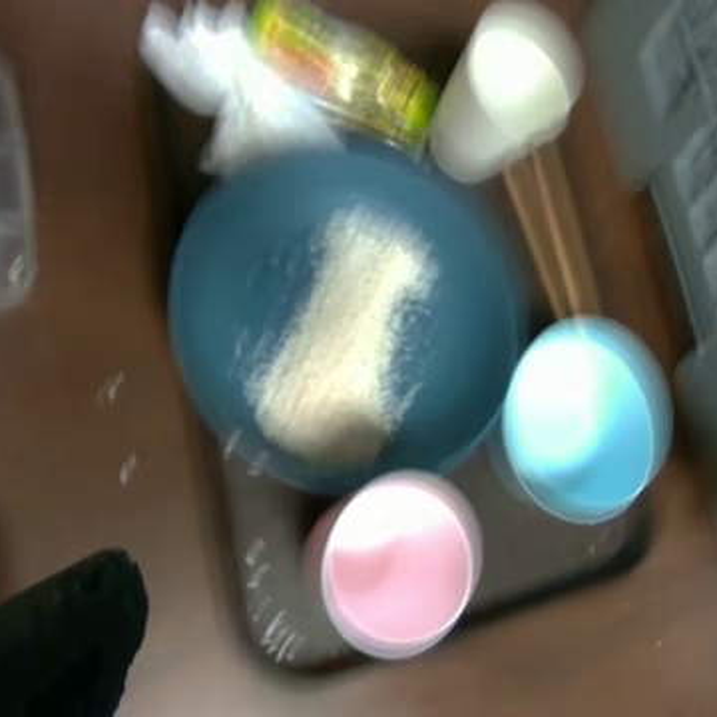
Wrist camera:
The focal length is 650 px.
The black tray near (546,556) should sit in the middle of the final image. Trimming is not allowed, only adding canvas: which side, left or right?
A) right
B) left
A
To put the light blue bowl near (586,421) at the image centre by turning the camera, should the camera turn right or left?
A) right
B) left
A
